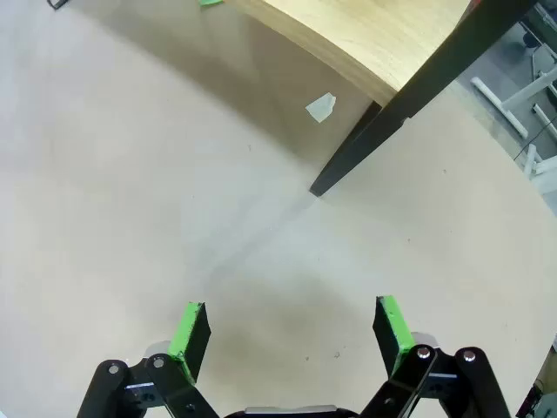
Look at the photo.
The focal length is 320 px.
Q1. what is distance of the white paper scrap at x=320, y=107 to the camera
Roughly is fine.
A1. ~28 cm.

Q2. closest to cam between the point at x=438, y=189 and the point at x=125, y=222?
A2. The point at x=125, y=222.

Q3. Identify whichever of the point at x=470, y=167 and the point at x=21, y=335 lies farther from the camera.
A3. The point at x=470, y=167.

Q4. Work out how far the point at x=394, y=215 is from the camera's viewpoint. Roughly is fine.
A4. ~28 cm.

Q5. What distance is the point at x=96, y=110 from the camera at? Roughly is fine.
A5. ~25 cm.

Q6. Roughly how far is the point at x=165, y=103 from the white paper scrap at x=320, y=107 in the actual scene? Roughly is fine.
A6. ~15 cm.

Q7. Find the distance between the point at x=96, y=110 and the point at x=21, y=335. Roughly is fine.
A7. ~23 cm.

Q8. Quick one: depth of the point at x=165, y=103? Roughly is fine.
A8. ~26 cm.

